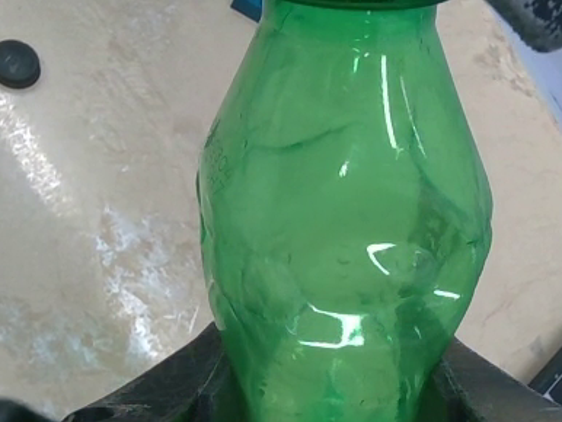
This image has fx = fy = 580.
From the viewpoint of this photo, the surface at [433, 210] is 9 centimeters away.
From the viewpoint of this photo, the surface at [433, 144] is 8 centimeters away.
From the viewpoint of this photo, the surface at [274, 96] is 8 centimeters away.
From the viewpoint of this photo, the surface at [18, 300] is 36 centimeters away.
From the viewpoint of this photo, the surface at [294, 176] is 8 centimeters away.
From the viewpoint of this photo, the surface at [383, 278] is 9 centimeters away.
